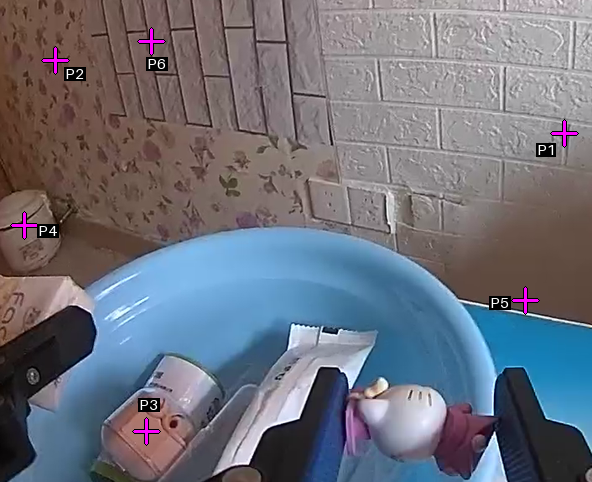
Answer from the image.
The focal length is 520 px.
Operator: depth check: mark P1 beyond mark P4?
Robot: No.
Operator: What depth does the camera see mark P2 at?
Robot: 126.2 centimeters.
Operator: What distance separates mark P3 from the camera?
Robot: 23.8 centimeters.
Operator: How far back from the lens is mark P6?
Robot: 101.6 centimeters.
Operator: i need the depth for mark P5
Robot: 85.1 centimeters.
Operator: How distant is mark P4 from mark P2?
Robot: 54.9 centimeters.
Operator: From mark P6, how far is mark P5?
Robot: 91.7 centimeters.
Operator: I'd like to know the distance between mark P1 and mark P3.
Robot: 66.1 centimeters.
